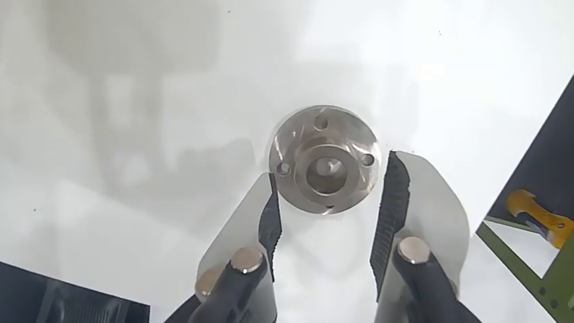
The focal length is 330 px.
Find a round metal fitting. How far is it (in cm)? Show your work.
Location: (323, 157)
Edges: (317, 213), (332, 106)
Size in pixels = sqrt((332 - 317)^2 + (213 - 106)^2) = 108 px
Real size ≈ 5.4 cm
Depth = focal length * real size / size in pixels = 330 * 5.4 / 108 = 16.5 cm
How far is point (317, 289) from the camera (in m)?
0.201
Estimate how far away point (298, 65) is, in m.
0.150
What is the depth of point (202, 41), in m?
0.144
